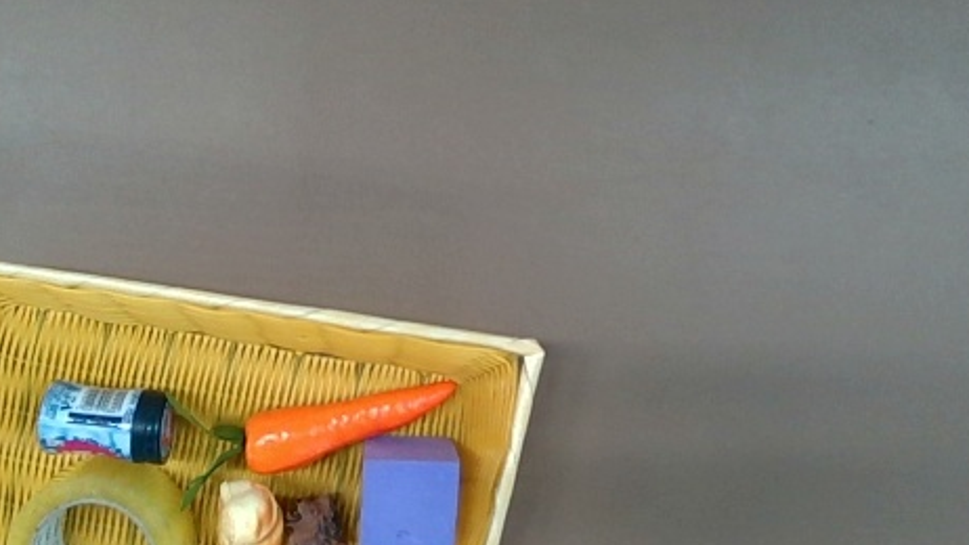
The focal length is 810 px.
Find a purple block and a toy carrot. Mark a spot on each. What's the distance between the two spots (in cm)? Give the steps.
Purple block: at (412, 472), depth ≈ 49.5 cm
Toy carrot: at (282, 437), depth ≈ 52.1 cm
Gap in the image plane ≈ 8.4 cm
Depth gap = 52.1 - 49.5 = 2.6 cm
Straight-line distance = √(gap in the image plane² + depth gap²) = √(8.4² + 2.6²) = 8.8 cm
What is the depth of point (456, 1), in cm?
53.1
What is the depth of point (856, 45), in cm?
52.7
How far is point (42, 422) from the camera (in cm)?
51.3
